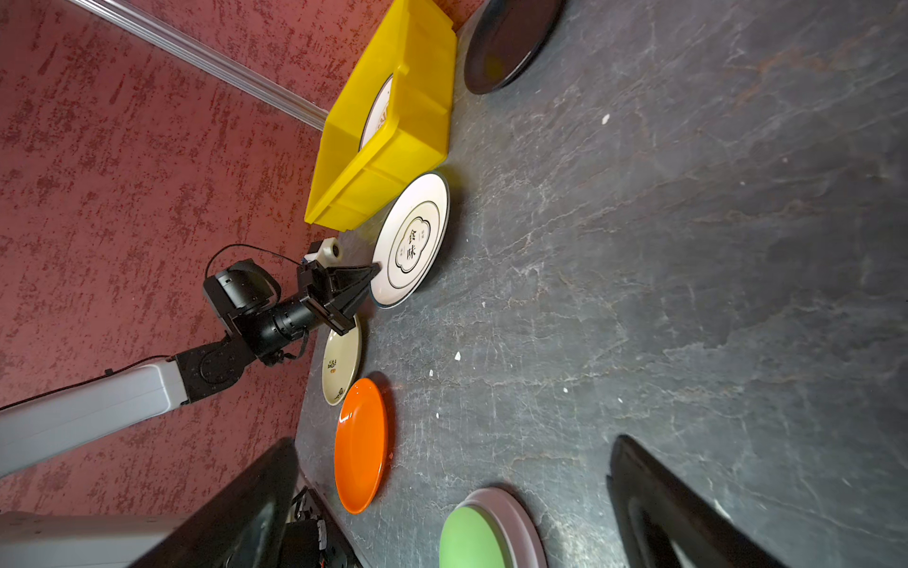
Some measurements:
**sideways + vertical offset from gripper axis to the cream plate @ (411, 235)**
Left by 4.6 cm, down by 6.2 cm

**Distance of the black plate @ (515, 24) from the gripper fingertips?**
About 44.2 cm

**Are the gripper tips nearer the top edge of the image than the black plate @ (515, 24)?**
No

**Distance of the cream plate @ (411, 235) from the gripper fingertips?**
About 35.9 cm

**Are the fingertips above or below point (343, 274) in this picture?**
Below

